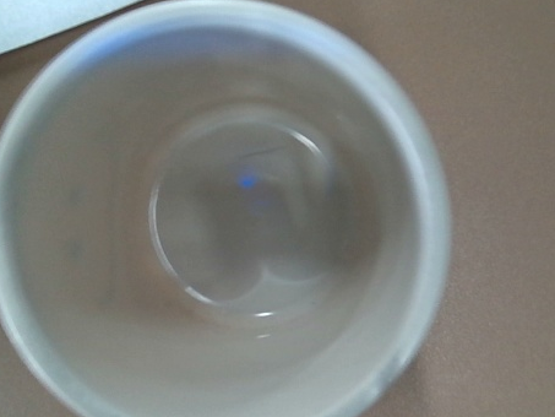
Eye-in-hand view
[INFO] the spot at pixel <132, 173> distance from lens (centimeters): 17
[INFO] the spot at pixel <331, 290> distance from lens (centimeters): 17
[INFO] the spot at pixel <276, 33> distance from lens (centimeters): 14
[INFO] the spot at pixel <479, 368> distance from lens (centimeters): 17
[INFO] the spot at pixel <259, 293> distance from lens (centimeters): 18
